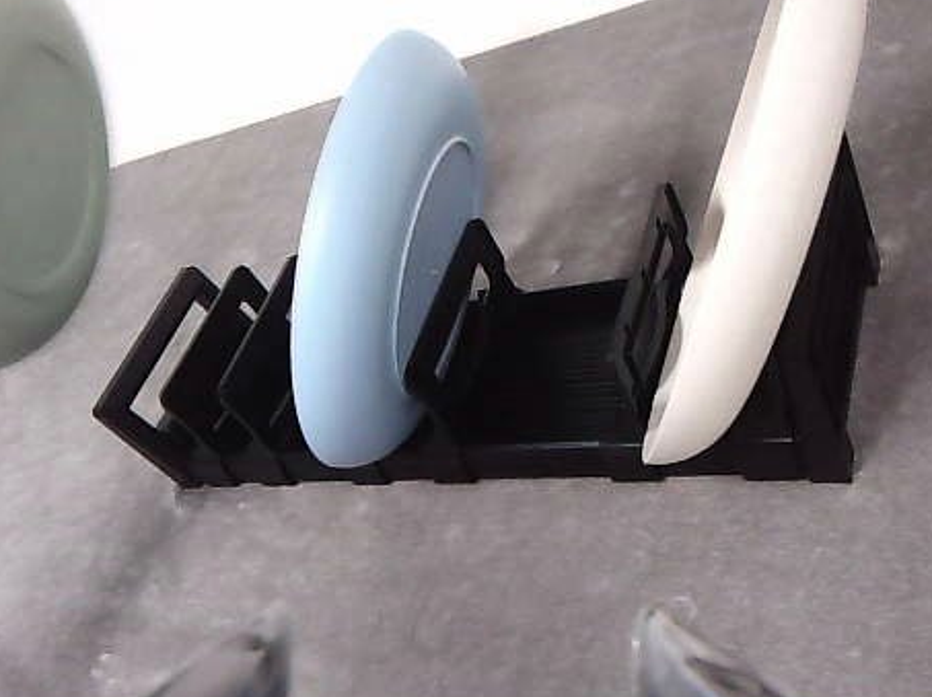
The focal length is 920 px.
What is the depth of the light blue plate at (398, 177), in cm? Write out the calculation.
Actual span: about 18.2 cm
Edges: (319, 459), (441, 45)
Span in the image = sqrt((441 - 319)^2 + (459 - 45)^2) = 432 px
Depth = focal length * actual span / span in the image = 920 * 18.2 / 432 = 38.8 cm
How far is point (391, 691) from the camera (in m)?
0.415
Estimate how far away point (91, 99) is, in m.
0.394
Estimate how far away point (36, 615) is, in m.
0.585
